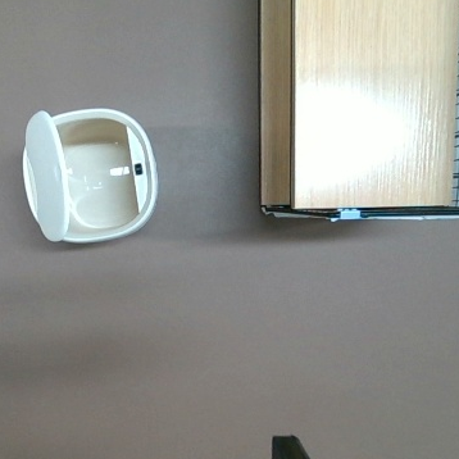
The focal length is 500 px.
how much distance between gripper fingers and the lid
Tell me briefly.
I estimate 349mm.

